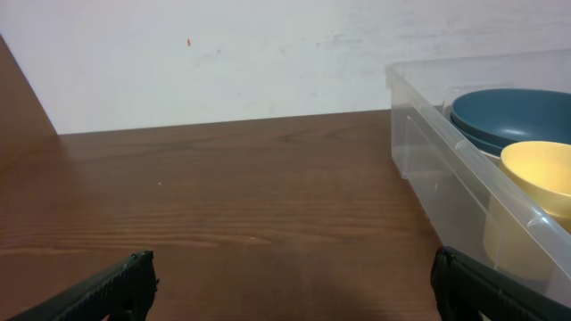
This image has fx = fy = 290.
[request] The gripper must shift which way to line up with the container at (460, 185), left or right?
[reply] right
[request] The gripper needs to line up with the yellow bowl at (536, 160); what side-to-side move does that take? [centimetres]
[reply] 20.0 cm right
[request] how far forward must the claw go to be level with the yellow bowl at (536, 160)
[centimetres]
[reply] roughly 13.5 cm
[request] What's the along-axis gap between the gripper tips and the container at (460, 185)? [centimetres]
[reply] roughly 12.3 cm
